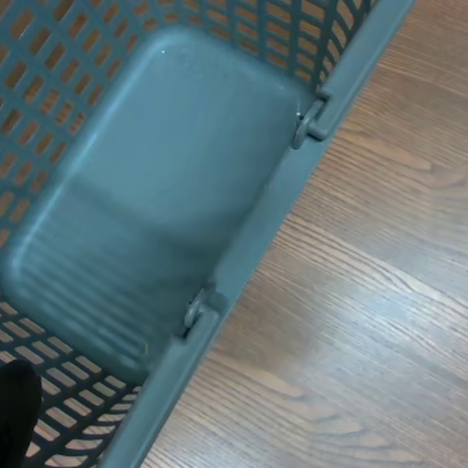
Input: How far do I need to slide sideways to line up with the basket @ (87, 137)? Give it in cm. A rough figure will do. Count right as positive.
Output: -20
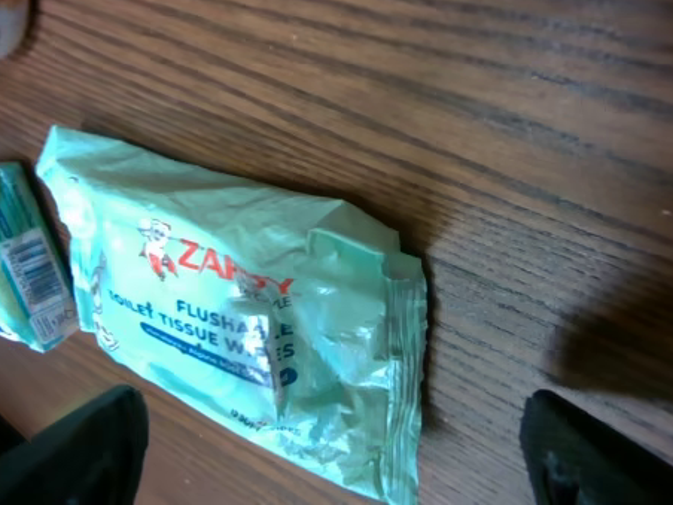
Input: How far do I need to slide sideways to line up with the mint-green soft plastic packet @ (249, 286)? Give it in cm. A rough figure will do. Positive means right.
Output: -2
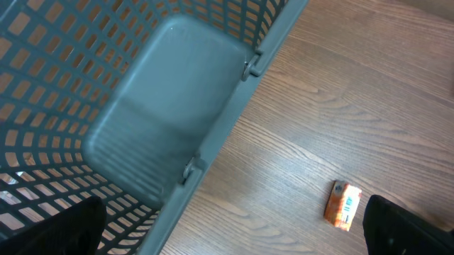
Input: How far do I need to slide sideways to line up with the basket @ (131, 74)? Give it in cm. A rough figure will do. Positive means right.
Output: -20
